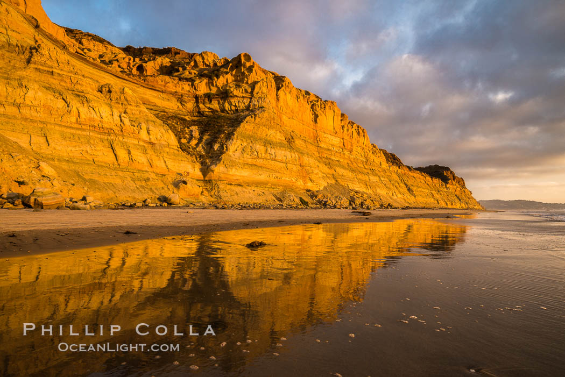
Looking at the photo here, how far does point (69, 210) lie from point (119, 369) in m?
17.4

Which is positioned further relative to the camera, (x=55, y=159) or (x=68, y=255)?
(x=55, y=159)

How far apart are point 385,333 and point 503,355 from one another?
1080 mm

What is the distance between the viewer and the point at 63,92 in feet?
75.3

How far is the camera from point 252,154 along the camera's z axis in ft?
111

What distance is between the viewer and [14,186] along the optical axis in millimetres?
15562

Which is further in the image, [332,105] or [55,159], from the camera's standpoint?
[332,105]

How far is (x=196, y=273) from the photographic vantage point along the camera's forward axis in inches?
207

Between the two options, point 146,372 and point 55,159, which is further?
point 55,159

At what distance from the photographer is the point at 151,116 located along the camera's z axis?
2933cm

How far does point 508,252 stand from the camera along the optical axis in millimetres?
8664

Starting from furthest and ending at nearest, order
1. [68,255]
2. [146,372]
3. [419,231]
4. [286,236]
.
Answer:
1. [419,231]
2. [286,236]
3. [68,255]
4. [146,372]

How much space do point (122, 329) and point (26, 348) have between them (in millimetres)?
775

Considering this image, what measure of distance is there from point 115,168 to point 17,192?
8.46 m

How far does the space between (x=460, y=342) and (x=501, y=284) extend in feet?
10.6

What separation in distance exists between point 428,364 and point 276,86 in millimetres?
46177

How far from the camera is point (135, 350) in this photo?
2457 millimetres

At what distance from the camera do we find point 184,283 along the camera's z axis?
15.1 ft

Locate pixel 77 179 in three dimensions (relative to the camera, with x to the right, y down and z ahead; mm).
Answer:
(-16319, -684, 20203)

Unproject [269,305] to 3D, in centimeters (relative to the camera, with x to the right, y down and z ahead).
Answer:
(-19, 171, 372)

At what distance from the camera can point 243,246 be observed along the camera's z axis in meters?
8.59

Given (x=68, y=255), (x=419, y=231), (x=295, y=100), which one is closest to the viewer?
(x=68, y=255)

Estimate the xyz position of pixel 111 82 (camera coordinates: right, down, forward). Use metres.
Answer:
(-18.98, -11.74, 28.14)
